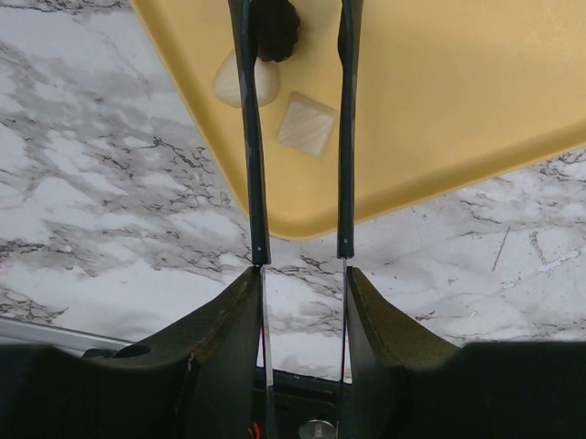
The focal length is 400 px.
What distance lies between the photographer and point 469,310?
260 mm

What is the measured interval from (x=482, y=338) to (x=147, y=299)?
0.776ft

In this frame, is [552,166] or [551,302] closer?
[552,166]

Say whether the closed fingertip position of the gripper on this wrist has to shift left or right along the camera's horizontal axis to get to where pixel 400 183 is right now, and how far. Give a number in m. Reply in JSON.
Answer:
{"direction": "right", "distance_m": 0.057}

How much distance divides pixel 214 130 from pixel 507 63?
15.4 centimetres

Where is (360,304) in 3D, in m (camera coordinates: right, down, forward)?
(0.018, 0.022, 0.101)

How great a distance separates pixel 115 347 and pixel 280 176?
0.631 feet

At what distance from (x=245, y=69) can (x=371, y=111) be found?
0.296ft

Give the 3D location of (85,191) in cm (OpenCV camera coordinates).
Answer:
(-12.5, -1.7, 25.0)

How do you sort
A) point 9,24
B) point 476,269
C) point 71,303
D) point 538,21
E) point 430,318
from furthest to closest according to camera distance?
point 71,303 → point 430,318 → point 476,269 → point 9,24 → point 538,21

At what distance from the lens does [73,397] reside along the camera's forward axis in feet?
0.13

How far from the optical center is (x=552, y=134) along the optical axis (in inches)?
7.87

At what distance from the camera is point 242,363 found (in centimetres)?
10.5

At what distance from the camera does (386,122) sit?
20.9 centimetres

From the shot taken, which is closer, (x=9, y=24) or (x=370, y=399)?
(x=370, y=399)

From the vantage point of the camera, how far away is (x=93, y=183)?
247 mm

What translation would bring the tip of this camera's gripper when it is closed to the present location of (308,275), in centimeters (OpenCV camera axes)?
(0.6, 1.6, 11.2)

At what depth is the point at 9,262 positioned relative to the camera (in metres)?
0.28

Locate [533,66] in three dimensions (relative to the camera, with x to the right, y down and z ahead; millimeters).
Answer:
(120, -77, 189)

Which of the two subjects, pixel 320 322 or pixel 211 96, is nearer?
pixel 211 96

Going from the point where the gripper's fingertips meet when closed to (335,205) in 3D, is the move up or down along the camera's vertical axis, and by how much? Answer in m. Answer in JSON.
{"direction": "up", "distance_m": 0.029}

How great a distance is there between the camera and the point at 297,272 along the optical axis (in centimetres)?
26.0

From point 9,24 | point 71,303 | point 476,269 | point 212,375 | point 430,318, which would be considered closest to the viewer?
point 212,375

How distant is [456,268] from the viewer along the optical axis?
0.809 feet

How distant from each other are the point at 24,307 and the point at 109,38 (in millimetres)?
205

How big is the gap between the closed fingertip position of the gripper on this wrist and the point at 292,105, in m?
0.09

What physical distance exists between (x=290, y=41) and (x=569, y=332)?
0.26 m
